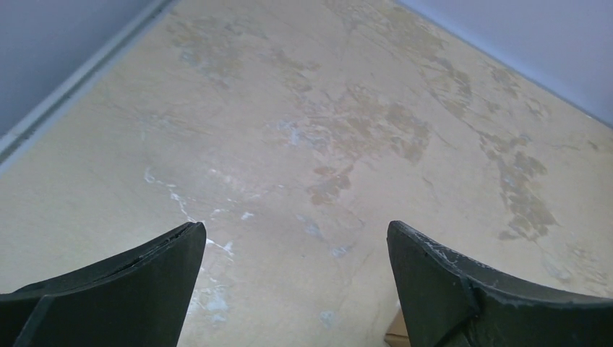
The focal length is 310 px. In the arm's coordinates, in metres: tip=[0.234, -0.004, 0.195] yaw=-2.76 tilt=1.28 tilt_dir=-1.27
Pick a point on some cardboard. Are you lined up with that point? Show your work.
Cardboard: pixel (395, 330)
Spot straight below the gripper: (255, 277)
Offset right in the picture ≈ 0.151 m
Offset up in the picture ≈ -0.050 m
Picture right, in the arm's axes = (cos(yaw), sin(yaw)) = (cos(-2.76), sin(-2.76)) = (-0.928, -0.372)
Picture up, in the arm's axes = (-sin(yaw), cos(yaw)) = (0.372, -0.928)
Move = offset right × picture right + offset up × picture up = 0.151 × (-0.928, -0.372) + (-0.050) × (0.372, -0.928) = (-0.159, -0.010) m
Target = tip + move = (0.234, -0.004) + (-0.159, -0.010) = (0.075, -0.014) m
Length of the move = √((-0.159)² + (-0.010)²) = 0.159 m
Lined up (within 0.02 m)? 0.159 ≥ 0.02, so no
